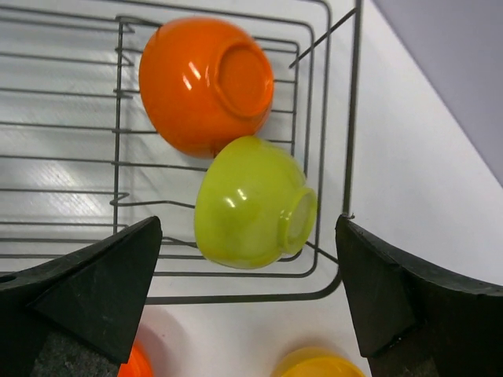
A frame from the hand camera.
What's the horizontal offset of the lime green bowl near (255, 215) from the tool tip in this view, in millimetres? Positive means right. 4
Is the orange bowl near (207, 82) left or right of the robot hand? left
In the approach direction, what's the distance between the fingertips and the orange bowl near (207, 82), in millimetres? 112
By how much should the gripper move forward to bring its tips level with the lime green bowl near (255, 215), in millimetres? 40
